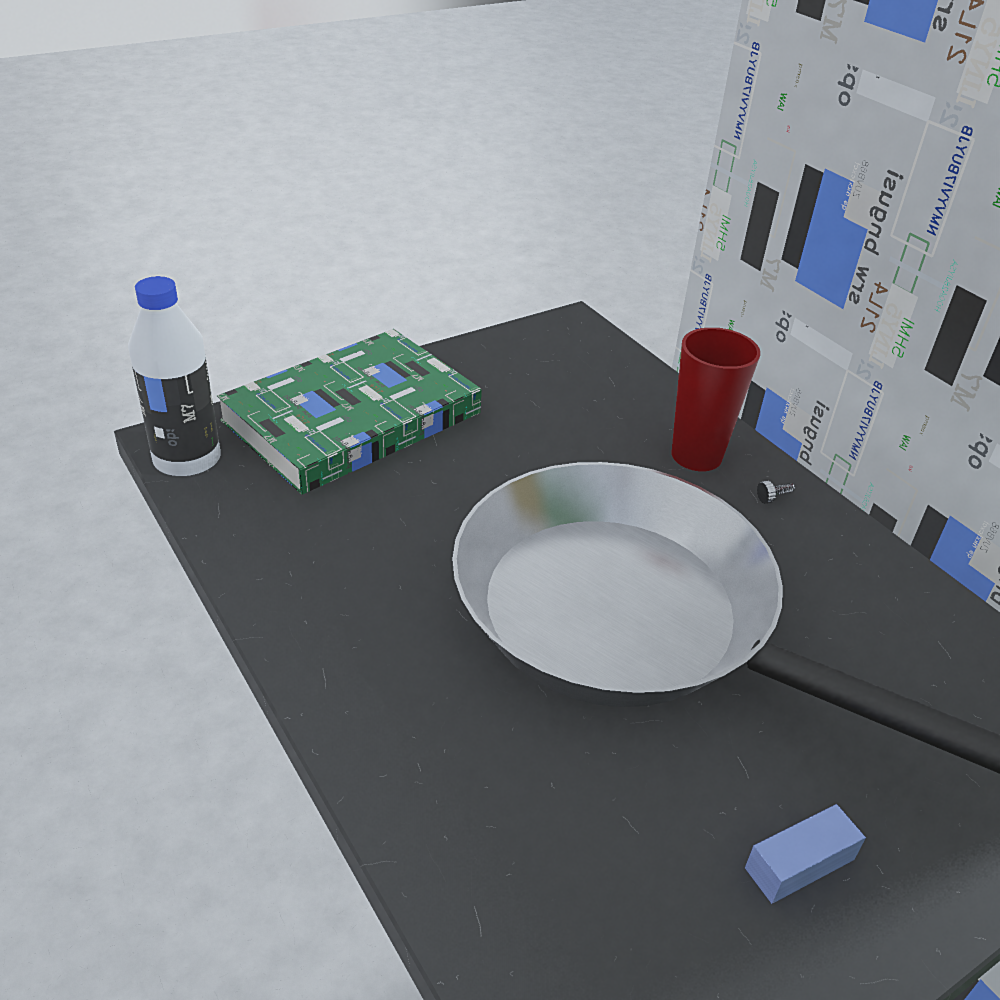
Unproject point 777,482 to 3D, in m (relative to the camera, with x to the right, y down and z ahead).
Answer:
(0.246, -0.016, 0.890)

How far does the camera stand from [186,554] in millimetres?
781

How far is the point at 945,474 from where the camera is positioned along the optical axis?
3.253 ft

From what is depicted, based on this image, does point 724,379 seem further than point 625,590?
Yes

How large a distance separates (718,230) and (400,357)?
16.96 inches

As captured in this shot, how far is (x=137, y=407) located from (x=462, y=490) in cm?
175.1

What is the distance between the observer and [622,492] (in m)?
0.826

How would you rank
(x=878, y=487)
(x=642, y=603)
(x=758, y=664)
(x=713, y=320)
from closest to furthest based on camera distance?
(x=758, y=664) < (x=642, y=603) < (x=878, y=487) < (x=713, y=320)

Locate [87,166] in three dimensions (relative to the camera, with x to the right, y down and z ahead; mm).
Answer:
(-1418, -1147, 3446)

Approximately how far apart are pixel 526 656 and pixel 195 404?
344 mm

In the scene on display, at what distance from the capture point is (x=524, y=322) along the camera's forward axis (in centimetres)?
108.2

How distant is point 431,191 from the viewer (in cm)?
343.7

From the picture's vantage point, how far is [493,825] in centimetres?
61.3

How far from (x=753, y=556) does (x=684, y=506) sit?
0.248ft

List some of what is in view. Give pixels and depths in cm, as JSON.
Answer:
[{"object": "block", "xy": [804, 853], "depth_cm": 58.1}, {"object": "book", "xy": [348, 408], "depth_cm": 89.5}]

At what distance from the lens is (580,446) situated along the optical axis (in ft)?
3.003

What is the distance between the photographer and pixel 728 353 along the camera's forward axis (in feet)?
2.861

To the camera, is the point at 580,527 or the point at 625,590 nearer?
the point at 625,590
